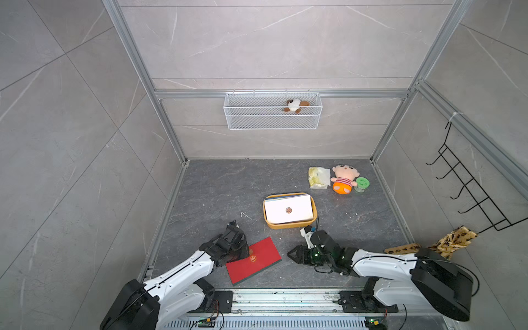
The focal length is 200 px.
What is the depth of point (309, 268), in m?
0.830
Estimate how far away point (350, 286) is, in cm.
78.9
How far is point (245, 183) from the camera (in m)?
1.117
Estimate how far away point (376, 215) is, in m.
0.986
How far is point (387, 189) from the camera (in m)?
1.143
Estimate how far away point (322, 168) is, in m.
1.136
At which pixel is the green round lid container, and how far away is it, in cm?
(363, 183), 104.9 cm
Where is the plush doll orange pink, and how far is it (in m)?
(343, 182), 1.043 m
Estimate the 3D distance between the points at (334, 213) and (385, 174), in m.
0.466
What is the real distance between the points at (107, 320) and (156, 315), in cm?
10.5
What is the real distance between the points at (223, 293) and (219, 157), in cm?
76.8
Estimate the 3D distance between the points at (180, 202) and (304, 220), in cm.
63.4
